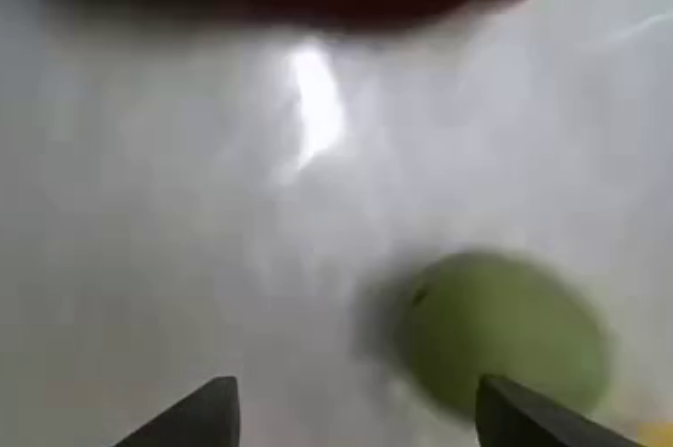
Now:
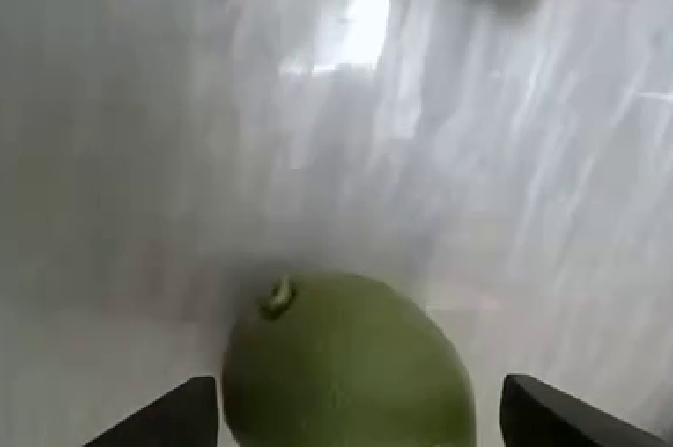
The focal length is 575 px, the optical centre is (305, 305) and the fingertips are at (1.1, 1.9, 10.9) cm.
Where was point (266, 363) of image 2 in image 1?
[433, 340]
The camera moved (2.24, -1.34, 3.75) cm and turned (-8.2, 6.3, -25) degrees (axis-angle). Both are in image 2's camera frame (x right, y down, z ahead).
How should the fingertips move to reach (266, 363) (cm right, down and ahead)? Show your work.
Same point in image 1: (433, 340)
Lens distortion: small
With the camera's turn undone = (433, 340) rotated by (8.2, -6.3, 25) degrees = (361, 297)
Shift in x = 361 − 266 = 95 px
Pixels from centre = 361 − 305 = 56 px
Depth = (focal length × move right − pixels from centre × move ahead) ÷ shift = (575 × 2.24 − 56 × 3.75) ÷ 95 = (1288 − 210) ÷ 95 = 1078 ÷ 95 = 11.3 cm
Right of the camera = (x − centre x) × depth ÷ focal length = (266 − 305) × 11.3 ÷ 575 = -0.8 cm
Down from the camera = (y − centre y) × depth ÷ focal length = (363 − 305) × 11.3 ÷ 575 = 1.1 cm
Offset = (right, down, depth) − fingertips = (-0.8, 1.1, 11.3) − (1.1, 1.9, 10.9) = (-1.9, -0.8, 0.4) cm
Would the fingertips close on that exact spot? maybe
